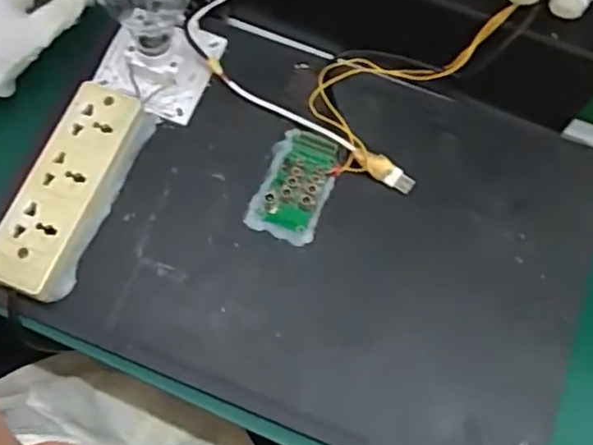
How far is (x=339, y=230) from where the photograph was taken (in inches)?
19.13

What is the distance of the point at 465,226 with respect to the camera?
489mm

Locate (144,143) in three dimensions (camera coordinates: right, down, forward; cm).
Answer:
(-12.5, -6.5, 50.7)

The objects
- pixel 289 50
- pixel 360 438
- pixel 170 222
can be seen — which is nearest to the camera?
pixel 360 438

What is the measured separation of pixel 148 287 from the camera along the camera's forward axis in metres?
0.462

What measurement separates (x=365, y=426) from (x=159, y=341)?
159 millimetres

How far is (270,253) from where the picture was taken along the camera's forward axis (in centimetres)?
47.8

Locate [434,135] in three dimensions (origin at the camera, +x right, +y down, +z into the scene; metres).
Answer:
(0.111, -0.070, 0.517)

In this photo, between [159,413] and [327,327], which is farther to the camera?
[159,413]

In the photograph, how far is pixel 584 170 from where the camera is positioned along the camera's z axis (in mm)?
508

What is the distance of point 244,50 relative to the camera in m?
0.541

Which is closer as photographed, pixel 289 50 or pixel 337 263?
pixel 337 263

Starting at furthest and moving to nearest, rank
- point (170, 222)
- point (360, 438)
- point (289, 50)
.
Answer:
point (289, 50)
point (170, 222)
point (360, 438)

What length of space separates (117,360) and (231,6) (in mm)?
317

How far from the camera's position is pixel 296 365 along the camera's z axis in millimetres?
452

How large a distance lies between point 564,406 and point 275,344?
244 millimetres

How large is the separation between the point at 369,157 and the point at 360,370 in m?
0.162

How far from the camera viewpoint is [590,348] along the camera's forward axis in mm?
523

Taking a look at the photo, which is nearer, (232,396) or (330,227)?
(232,396)

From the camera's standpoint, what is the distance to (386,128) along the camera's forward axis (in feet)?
1.689

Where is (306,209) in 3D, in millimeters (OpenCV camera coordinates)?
(8, -10, 480)

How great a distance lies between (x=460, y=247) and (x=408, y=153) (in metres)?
0.085

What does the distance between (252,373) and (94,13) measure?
12.76 inches
